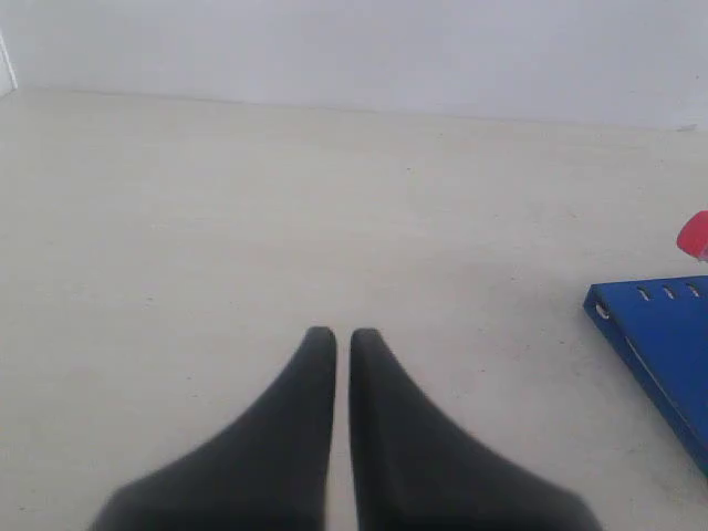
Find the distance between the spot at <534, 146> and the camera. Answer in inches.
Around 23.8in

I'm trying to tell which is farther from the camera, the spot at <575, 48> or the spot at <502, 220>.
The spot at <575, 48>

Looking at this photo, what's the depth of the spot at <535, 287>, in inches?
Around 16.1in

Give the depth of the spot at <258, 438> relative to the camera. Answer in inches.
Around 2.8in

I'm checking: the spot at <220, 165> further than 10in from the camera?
Yep

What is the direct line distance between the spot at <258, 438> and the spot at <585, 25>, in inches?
Around 25.1in

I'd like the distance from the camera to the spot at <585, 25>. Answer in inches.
Around 23.3in

